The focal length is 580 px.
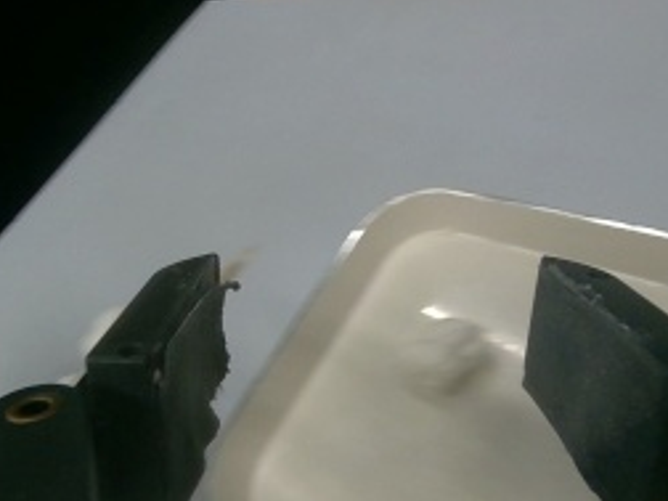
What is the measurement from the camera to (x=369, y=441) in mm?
198

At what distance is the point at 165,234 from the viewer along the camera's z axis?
331 mm

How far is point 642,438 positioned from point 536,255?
0.15 m

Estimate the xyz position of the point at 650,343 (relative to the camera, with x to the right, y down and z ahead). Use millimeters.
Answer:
(39, 11, 71)

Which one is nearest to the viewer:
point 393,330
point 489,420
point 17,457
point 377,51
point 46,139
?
point 17,457

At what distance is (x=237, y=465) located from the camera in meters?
0.21

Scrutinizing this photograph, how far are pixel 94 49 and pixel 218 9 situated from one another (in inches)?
9.50

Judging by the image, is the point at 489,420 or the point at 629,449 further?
the point at 489,420

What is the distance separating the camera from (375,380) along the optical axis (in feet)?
0.69

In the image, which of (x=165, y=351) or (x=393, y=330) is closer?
(x=165, y=351)

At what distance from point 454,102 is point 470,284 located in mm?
109

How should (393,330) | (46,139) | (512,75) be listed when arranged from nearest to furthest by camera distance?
(393,330) → (512,75) → (46,139)

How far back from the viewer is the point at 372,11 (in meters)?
0.37

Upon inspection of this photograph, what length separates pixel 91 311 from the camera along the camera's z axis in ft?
1.05

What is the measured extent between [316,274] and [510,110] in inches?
4.51

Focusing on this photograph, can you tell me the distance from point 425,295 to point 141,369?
166mm

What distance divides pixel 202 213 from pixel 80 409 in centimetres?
26.5

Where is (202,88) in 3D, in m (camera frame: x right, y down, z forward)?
(-0.094, -0.116, 0.416)

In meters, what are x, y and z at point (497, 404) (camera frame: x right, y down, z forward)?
(0.053, 0.050, 0.186)

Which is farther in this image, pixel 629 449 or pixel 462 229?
pixel 462 229

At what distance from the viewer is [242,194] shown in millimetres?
320

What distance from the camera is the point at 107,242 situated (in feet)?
1.17

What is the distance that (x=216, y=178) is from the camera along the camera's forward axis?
0.34 m
